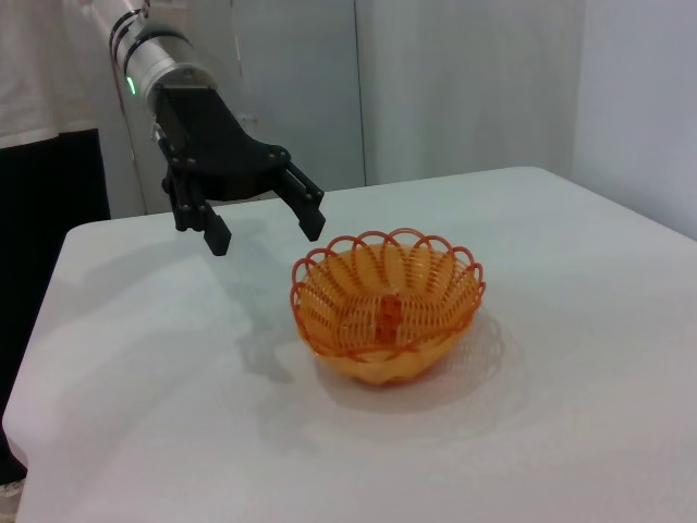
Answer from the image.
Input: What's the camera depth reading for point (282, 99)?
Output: 88.0 inches
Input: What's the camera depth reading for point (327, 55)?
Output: 86.6 inches
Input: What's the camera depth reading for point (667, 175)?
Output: 28.4 inches
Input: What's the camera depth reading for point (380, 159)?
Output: 83.5 inches
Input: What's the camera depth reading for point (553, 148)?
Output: 42.0 inches
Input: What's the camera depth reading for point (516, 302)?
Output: 22.0 inches
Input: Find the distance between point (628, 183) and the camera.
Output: 31.0 inches
